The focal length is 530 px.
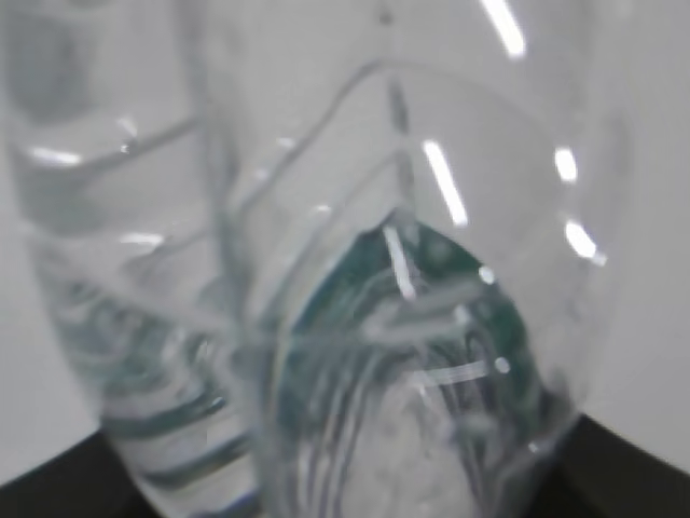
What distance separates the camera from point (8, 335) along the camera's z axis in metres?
0.296

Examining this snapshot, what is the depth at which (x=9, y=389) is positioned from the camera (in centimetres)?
29.8

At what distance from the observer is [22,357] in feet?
0.989

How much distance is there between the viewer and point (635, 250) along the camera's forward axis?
0.297 m

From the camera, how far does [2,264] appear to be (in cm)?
29.2

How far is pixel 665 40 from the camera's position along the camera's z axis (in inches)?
12.36

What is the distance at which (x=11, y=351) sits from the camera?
0.298 metres

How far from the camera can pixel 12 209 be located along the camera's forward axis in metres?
0.294
